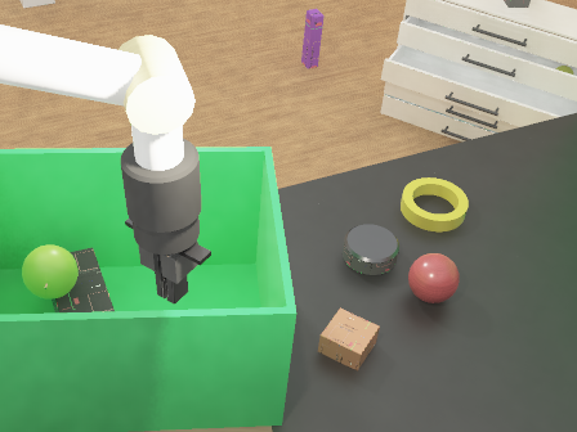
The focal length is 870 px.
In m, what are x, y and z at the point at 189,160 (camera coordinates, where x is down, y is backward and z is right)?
(-0.047, -0.726, -0.082)

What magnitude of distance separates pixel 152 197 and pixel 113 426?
0.468 metres

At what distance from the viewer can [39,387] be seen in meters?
1.009

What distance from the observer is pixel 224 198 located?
1.227 metres

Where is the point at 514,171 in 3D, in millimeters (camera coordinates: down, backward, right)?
(-77, -1548, 396)

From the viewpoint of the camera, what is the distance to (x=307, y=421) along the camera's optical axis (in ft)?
3.692

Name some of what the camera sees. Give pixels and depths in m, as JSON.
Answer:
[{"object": "can", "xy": [370, 250], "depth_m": 1.322}, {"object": "ball", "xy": [433, 278], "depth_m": 1.250}, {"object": "box", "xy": [348, 338], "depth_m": 1.186}]

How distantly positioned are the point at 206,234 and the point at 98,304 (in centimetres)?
20.4

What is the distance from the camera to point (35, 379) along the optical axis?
3.275 ft

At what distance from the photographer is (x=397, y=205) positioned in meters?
1.457

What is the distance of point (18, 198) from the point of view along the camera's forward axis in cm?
118.5

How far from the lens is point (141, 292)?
126.1 cm

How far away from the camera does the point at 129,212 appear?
2.461ft

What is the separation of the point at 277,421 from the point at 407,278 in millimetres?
343
